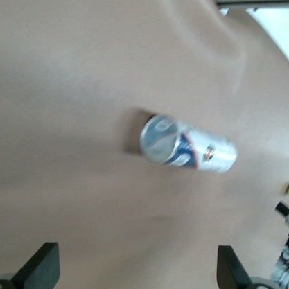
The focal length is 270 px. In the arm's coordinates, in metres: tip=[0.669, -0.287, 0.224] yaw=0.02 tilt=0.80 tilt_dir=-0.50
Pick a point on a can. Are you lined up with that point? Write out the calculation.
Can: pixel (188, 144)
Spot straight below the gripper: (20, 151)
Offset right in the picture ≈ 0.227 m
Offset up in the picture ≈ -0.042 m, after correcting for the viewing angle (in raw pixels, the point is above the landing spot)
Picture right, in the arm's axes = (cos(yaw), sin(yaw)) = (cos(0.02), sin(0.02)) = (1.000, 0.020)
Picture up, in the arm's axes = (-sin(yaw), cos(yaw)) = (-0.020, 1.000)
Move = offset right * picture right + offset up * picture up = 0.227 * (1.000, 0.020) + (-0.042) * (-0.020, 1.000) = (0.228, -0.037) m
Goal = tip + move = (0.669, -0.287) + (0.228, -0.037) = (0.897, -0.324) m
Length of the move = sqrt(0.228^2 + (-0.037)^2) = 0.231 m
Lined up (within 0.02 m)? 0.231 >= 0.02, so no
